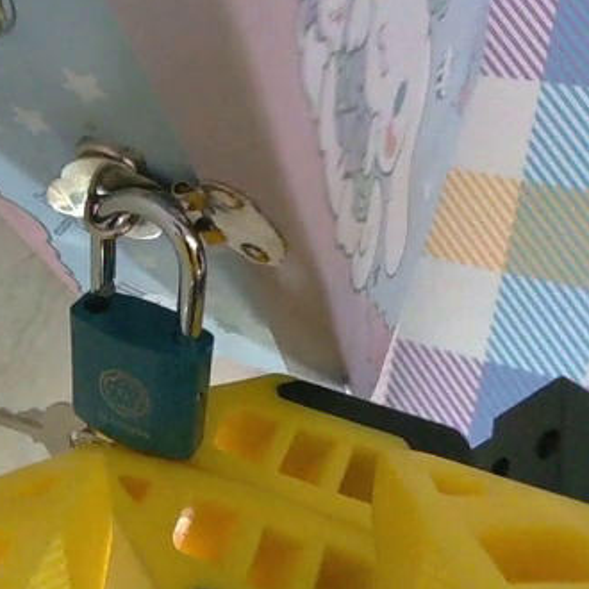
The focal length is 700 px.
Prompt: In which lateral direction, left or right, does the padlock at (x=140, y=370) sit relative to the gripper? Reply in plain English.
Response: To grasp the padlock at (x=140, y=370), the jaws have to slide left.

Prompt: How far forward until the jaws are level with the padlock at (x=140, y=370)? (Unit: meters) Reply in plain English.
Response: Only counting the approach direction, the padlock at (x=140, y=370) is forward of the fingertip plane by 0.023 m.

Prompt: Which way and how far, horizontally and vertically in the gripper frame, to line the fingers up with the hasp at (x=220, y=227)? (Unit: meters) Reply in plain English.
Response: To line the gripper up with the hasp at (x=220, y=227) in its own frame, it should move 0.003 m left and 0.026 m up.

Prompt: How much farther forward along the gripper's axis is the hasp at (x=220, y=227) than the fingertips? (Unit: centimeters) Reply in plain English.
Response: For the fingertips to be even with the hasp at (x=220, y=227), the arm must advance 2.6 cm.

